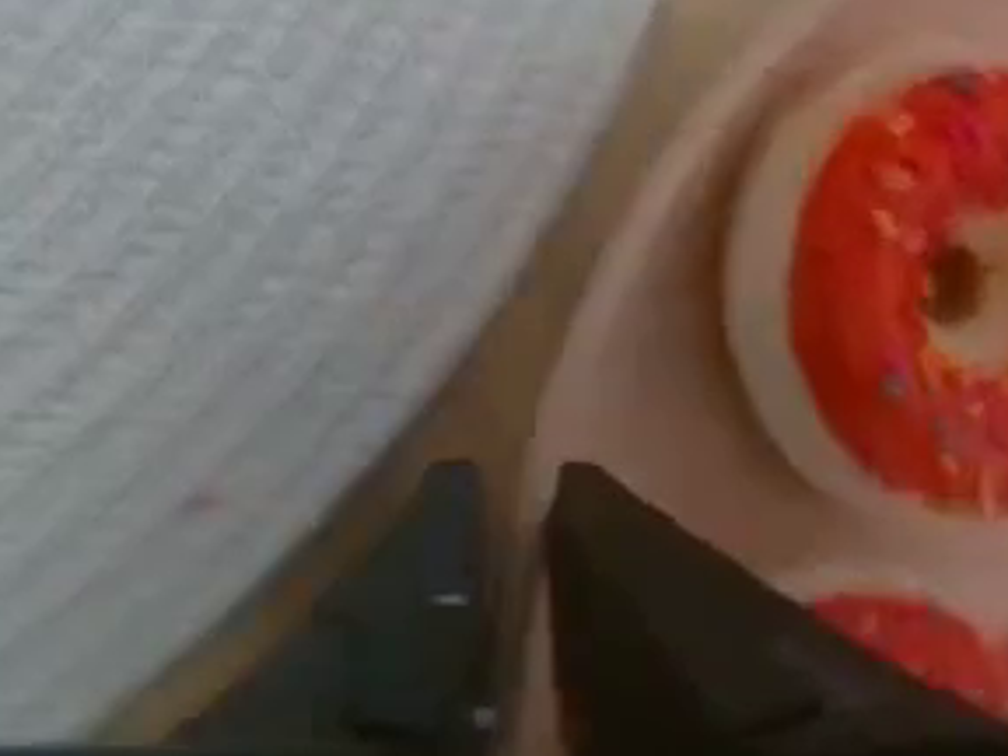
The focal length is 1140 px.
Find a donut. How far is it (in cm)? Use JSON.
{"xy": [950, 264], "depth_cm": 12.1}
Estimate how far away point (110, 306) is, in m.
0.11
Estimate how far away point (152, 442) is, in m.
0.11
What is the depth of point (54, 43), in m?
0.11
